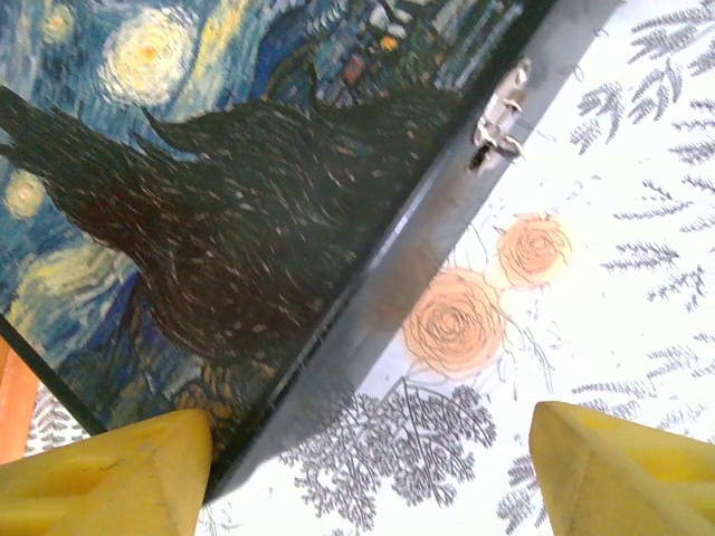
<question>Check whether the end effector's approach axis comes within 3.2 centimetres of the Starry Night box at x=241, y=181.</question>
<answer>No.</answer>
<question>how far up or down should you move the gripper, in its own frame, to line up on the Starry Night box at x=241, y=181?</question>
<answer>4.5 centimetres up.</answer>
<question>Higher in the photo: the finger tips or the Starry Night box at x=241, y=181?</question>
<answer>The Starry Night box at x=241, y=181.</answer>
